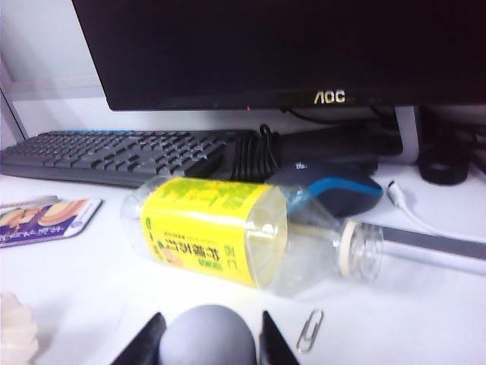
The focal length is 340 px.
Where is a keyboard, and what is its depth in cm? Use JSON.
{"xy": [112, 157], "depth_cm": 42.7}
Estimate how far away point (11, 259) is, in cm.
31.2
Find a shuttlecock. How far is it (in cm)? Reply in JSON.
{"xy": [19, 328], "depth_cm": 20.6}
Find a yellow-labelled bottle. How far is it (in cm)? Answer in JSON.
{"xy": [263, 236], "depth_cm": 19.6}
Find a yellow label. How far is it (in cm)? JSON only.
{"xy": [193, 218], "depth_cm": 21.5}
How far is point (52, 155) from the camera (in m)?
0.48
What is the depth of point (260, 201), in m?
0.21
